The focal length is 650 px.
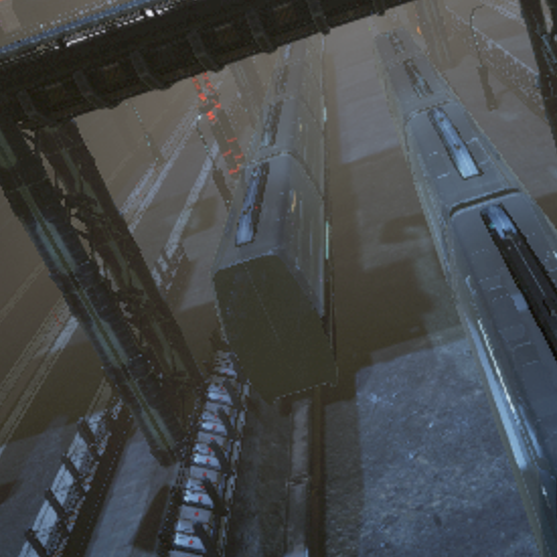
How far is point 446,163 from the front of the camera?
22465 millimetres

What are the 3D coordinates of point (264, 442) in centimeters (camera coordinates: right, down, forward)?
(-29, 455, 2050)

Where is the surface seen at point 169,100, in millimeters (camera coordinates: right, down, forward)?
(-11566, -19291, 68481)

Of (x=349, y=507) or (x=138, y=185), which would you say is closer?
(x=349, y=507)

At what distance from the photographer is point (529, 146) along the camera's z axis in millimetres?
28132

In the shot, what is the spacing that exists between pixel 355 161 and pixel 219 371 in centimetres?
1945

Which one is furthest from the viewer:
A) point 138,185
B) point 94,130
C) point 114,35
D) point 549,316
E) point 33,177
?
point 94,130

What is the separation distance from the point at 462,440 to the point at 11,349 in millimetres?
20987

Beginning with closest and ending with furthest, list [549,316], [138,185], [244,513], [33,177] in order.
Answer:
[549,316] → [33,177] → [244,513] → [138,185]

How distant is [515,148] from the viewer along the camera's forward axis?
28.5 m

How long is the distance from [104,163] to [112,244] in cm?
3274

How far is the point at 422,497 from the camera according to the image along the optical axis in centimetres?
1723

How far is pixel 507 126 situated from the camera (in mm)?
30903

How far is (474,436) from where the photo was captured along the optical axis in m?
18.0

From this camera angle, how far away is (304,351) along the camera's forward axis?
19.8 metres

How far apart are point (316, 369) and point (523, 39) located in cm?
3357

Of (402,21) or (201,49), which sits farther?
(402,21)

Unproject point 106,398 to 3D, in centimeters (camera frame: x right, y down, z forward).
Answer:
(-582, 383, 2468)

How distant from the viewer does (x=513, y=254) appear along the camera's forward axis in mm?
12788

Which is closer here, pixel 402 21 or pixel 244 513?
pixel 244 513

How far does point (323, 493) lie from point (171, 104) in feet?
180

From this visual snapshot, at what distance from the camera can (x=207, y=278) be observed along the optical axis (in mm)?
29465

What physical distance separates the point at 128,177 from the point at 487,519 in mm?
38224
